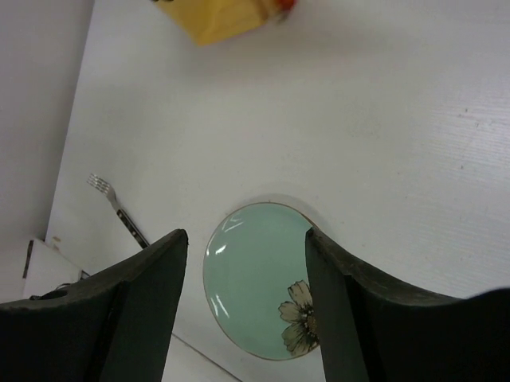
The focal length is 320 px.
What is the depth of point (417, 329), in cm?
4.7
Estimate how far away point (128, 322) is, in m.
0.080
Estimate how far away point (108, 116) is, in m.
0.610
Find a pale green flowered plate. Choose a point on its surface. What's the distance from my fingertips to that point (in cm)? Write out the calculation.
Where the fingertips would meet: pixel (245, 234), depth ~ 14.9 cm
Pale green flowered plate: pixel (256, 280), depth ~ 42.7 cm
Ahead = object depth - fingertip depth = 42.7 - 14.9 = 27.8 cm
Right of the fingertips ~ 0.5 cm
Down from the fingertips ~ 9.9 cm
Distance = sqrt(ahead**2 + right**2 + down**2) = sqrt(27.8**2 + 0.5**2 + 9.9**2) = 29.5 cm
